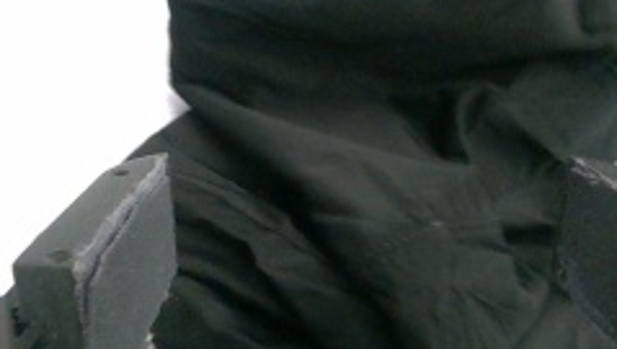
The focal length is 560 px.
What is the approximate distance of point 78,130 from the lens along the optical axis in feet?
0.544

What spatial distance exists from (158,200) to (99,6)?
0.137 m

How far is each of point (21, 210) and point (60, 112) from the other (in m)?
0.035

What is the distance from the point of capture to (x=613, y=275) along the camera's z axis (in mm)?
82

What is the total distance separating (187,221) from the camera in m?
0.155

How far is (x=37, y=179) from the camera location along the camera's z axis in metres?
0.151

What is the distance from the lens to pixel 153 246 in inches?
3.46

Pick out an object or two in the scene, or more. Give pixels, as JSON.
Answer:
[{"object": "black garment", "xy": [378, 182]}]

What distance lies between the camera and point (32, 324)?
65mm

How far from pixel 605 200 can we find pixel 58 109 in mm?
147

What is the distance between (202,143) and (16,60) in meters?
0.061

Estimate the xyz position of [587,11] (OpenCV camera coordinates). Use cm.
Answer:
(7.9, -4.6, 15.6)

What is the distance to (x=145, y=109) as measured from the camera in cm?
18.2

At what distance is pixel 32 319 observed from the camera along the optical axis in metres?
0.065

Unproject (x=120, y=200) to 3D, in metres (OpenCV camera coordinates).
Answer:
(-0.026, 0.004, 0.079)

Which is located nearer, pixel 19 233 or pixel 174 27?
pixel 19 233

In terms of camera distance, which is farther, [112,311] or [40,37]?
[40,37]
